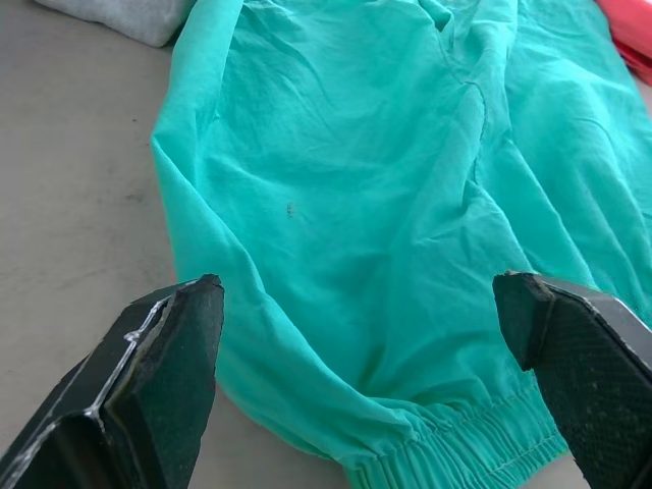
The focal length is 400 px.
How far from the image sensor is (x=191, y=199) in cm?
14.0

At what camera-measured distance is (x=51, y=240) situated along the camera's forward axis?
167 millimetres

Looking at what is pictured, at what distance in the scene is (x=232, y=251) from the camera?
0.431ft

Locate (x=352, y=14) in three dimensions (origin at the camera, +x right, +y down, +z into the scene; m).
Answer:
(0.018, -0.154, 0.265)

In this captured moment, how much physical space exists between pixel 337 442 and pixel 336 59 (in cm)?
21.1

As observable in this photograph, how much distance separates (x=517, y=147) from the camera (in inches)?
8.73

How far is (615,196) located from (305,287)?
180mm

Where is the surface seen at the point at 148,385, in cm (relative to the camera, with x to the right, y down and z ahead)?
(-2.7, 2.2, 6.1)

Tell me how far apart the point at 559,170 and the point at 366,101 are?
115 millimetres

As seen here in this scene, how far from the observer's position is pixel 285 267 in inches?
6.37

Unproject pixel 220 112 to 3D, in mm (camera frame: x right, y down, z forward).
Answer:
(-54, -67, 203)

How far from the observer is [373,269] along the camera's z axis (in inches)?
6.47

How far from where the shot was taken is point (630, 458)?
0.200 ft

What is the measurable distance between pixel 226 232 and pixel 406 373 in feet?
0.259

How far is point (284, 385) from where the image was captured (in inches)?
4.69

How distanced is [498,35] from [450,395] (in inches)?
8.73

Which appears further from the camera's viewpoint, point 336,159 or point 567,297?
point 336,159

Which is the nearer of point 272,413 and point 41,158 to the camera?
point 272,413

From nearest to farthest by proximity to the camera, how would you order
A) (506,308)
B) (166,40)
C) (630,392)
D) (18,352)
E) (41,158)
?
1. (630,392)
2. (506,308)
3. (18,352)
4. (41,158)
5. (166,40)

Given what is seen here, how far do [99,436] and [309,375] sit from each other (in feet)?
0.228

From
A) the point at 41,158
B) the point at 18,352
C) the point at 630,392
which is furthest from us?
the point at 41,158

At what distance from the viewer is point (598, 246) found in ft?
0.657

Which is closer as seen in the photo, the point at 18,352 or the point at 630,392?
the point at 630,392
